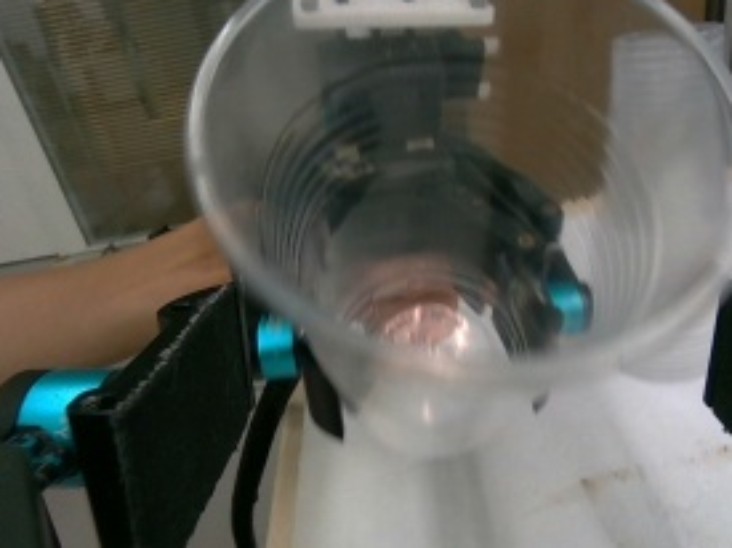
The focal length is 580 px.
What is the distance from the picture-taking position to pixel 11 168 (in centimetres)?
244.0

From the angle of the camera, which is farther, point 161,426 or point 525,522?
point 525,522

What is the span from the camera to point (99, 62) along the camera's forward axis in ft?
7.286

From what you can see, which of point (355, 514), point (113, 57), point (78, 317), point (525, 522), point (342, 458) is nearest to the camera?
point (525, 522)

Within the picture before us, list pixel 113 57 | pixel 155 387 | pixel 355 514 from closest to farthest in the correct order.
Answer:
pixel 155 387 → pixel 355 514 → pixel 113 57

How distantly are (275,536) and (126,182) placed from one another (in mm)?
2397

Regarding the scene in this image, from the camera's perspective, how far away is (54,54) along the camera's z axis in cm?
221.8

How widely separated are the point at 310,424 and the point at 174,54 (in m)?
2.150

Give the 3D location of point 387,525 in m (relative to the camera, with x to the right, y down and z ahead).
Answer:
(0.010, 0.117, 0.266)

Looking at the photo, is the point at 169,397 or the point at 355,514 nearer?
the point at 169,397

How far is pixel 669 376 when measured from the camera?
30.5cm

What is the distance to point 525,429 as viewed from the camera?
0.987ft

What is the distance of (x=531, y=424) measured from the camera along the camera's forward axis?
303mm

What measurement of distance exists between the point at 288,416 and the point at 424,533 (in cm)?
12.6

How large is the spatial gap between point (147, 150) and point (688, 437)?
2399 mm

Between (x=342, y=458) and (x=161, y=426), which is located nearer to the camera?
(x=161, y=426)

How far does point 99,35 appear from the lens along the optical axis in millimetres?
2179

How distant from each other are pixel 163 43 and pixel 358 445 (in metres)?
2.196

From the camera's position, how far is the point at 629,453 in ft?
0.884

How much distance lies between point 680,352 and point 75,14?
239.7cm

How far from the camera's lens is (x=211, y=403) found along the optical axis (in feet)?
0.285

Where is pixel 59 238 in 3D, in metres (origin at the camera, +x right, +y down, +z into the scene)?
(-1.289, -0.150, 2.570)

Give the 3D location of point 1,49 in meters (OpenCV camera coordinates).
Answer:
(-1.312, -0.813, 2.224)
